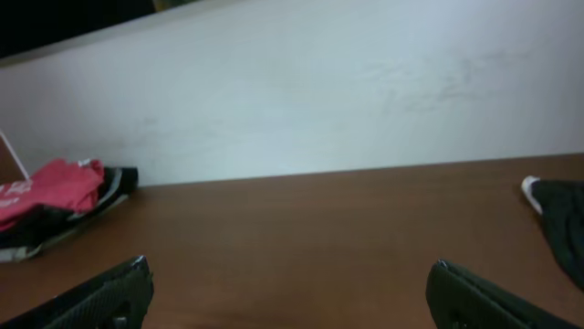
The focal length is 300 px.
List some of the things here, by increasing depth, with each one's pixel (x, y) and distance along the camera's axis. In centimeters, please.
black cloth: [561, 203]; 37.8 cm
black cloth: [43, 223]; 56.3 cm
red cloth: [59, 184]; 63.1 cm

